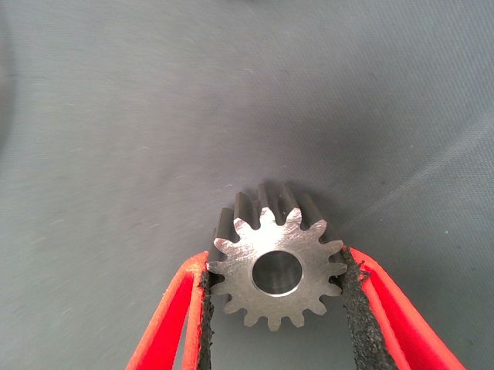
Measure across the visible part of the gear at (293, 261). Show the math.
Real size ≈ 3.8 cm
Edges: (214, 243), (342, 273)
Size in the image = √((342 − 214)² + (273 − 243)²) = 131 px
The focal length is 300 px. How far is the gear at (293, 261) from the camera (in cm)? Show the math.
Depth = focal length × real size ÷ size in the image = 300 × 3.8 ÷ 131 = 8.7 cm
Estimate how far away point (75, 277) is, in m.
0.130
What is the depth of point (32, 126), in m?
0.110
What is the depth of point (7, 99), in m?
0.105
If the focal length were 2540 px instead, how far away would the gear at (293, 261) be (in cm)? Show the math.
Depth = focal length × real size ÷ size in the image = 2540 × 3.8 ÷ 131 = 73.7 cm
